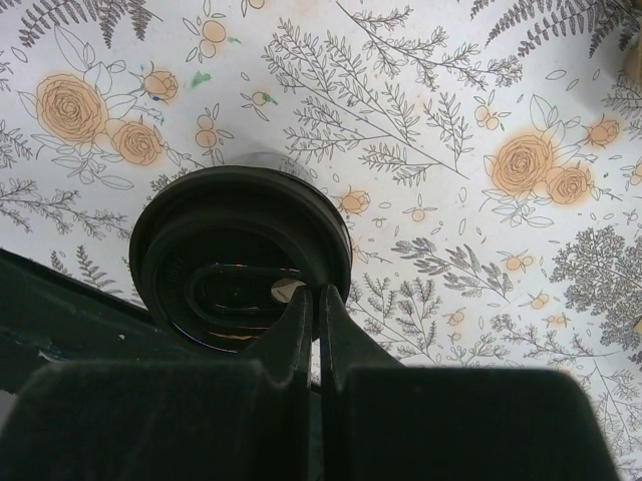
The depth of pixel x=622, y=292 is 32.0 centimetres.
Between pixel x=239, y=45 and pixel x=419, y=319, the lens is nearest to pixel x=239, y=45.
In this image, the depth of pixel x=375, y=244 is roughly 28.7 centimetres.
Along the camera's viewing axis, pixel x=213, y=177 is 13.7 centimetres out.
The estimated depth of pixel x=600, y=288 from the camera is 31.7 centimetres.
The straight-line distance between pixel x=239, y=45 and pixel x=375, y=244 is 15.6 centimetres.
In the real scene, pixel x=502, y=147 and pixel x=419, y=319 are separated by 14.3 centimetres, point to point.
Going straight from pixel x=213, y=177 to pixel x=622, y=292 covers 34.4 centimetres.
